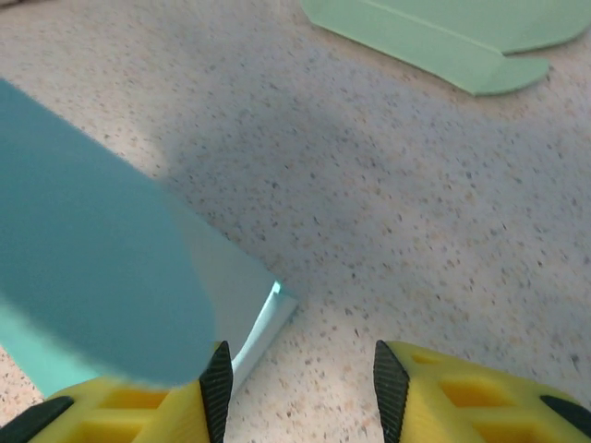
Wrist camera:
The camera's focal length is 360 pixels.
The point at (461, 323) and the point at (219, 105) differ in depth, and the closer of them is the point at (461, 323).
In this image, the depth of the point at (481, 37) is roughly 10.2 in.
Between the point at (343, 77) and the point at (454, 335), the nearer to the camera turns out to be the point at (454, 335).
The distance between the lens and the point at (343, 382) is 7.3 in.
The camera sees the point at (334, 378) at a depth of 7.4 in.
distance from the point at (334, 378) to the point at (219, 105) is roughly 8.5 in
